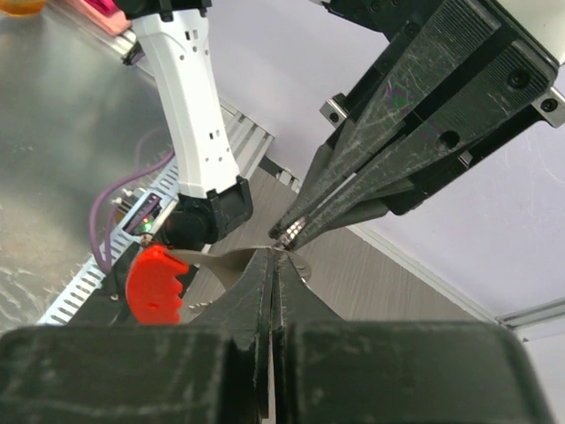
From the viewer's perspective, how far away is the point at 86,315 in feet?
1.492

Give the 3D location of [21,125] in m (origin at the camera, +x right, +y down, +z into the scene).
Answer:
(-0.364, -0.120, 0.527)

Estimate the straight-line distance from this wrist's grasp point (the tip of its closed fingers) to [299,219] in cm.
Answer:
2.3

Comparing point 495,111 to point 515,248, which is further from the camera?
point 515,248

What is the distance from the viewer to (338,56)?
2.057ft

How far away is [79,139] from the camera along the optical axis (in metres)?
0.564

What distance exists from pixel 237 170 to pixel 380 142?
32.2 centimetres

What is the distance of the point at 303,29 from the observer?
61.5 cm

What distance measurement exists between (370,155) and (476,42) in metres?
0.057

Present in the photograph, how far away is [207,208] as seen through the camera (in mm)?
446

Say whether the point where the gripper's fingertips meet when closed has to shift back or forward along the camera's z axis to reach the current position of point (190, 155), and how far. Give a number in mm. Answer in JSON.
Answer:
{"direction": "forward", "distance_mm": 281}

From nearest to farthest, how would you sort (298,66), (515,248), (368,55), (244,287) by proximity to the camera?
(244,287) < (368,55) < (298,66) < (515,248)

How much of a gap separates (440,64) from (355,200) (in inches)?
2.49

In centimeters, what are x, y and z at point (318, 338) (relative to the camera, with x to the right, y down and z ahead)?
(0.3, 1.2, 3.5)

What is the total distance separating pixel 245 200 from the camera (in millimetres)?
486

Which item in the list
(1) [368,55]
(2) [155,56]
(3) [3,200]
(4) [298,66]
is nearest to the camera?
(2) [155,56]

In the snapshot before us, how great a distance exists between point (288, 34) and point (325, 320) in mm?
629

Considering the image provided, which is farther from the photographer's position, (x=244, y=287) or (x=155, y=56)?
(x=155, y=56)

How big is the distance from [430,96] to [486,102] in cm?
2.1

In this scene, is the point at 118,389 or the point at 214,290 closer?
the point at 118,389

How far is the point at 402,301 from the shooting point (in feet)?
2.426

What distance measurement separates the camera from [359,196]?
163 millimetres

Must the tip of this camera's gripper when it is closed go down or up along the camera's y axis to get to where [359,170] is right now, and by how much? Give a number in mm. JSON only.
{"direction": "up", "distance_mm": 38}

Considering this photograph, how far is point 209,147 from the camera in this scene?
431 millimetres

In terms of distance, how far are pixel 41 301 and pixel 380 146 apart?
440 mm

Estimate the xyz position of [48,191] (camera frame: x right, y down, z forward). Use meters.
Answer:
(-0.310, -0.027, 0.502)

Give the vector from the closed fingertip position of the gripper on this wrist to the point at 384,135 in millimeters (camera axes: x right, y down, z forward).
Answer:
(47, -52, 13)
